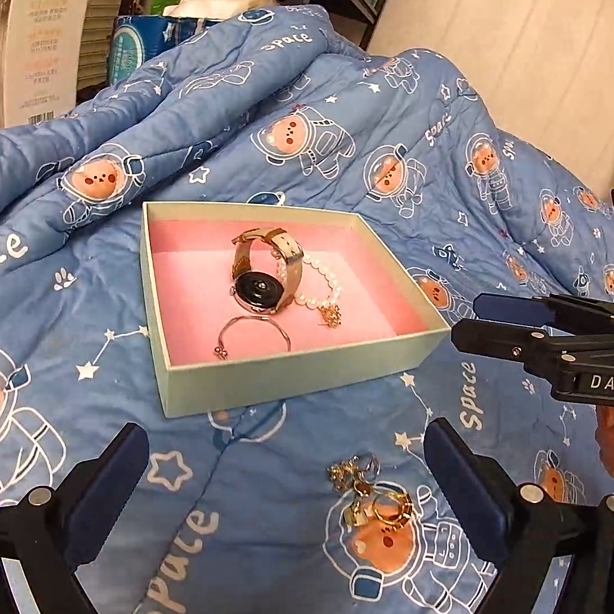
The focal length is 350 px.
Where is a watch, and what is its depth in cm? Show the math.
Position in the image: (262, 283)
Edge pixels: (265, 313), (268, 228)
Apparent size = √((268 − 265)² + (313 − 228)²) = 85 px
Real size ≈ 6.2 cm
Depth = focal length × real size ÷ apparent size = 350 × 6.2 ÷ 85 = 25.5 cm
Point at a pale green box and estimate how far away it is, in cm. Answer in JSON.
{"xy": [288, 376], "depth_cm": 19.1}
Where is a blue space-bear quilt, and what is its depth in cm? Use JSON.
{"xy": [6, 294], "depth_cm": 16.6}
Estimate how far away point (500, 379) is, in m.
0.291
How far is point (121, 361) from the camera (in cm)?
18.9
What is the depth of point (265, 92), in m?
0.318
